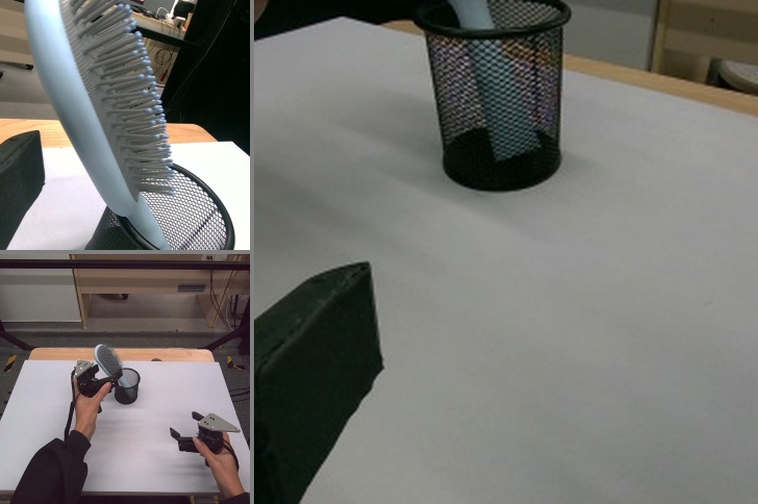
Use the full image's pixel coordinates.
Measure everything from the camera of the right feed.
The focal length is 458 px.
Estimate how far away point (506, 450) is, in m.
0.167
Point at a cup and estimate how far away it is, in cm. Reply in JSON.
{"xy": [502, 95], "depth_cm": 25.7}
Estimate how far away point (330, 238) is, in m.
0.260
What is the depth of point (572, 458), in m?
0.164
